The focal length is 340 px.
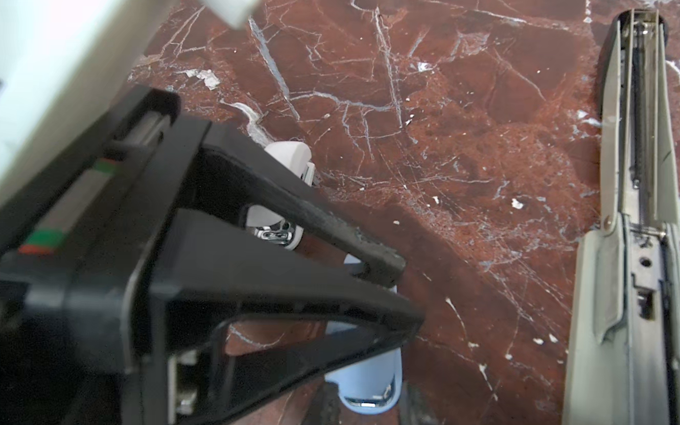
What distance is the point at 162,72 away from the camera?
1.076 feet

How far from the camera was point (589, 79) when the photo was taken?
20.6 centimetres

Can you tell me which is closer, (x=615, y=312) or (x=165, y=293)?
(x=165, y=293)

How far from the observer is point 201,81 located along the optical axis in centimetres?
30.6

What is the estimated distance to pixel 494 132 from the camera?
0.204m

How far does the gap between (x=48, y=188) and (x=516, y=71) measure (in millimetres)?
248

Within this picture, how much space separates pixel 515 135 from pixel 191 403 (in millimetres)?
200

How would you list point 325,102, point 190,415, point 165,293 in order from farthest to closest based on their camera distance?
point 325,102 > point 190,415 > point 165,293

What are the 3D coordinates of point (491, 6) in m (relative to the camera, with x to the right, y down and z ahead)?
(0.123, -0.155, 0.264)

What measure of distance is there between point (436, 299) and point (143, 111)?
13.8cm

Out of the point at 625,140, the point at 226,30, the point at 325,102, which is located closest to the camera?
the point at 625,140

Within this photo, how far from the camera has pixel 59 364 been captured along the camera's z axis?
0.066 meters

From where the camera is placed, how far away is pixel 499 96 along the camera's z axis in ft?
0.711

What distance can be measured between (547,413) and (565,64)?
19.8 centimetres

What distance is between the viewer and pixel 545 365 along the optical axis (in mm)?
140

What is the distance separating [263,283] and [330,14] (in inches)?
11.74

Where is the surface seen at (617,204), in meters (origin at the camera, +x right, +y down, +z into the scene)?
(0.119, -0.003, 0.140)

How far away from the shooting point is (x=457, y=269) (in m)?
0.168

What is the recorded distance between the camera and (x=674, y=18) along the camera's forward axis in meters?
0.214

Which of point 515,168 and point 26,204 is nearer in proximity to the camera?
point 26,204

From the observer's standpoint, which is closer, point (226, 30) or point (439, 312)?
point (439, 312)

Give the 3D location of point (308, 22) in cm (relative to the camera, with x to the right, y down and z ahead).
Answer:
(-2.8, -16.4, 31.4)
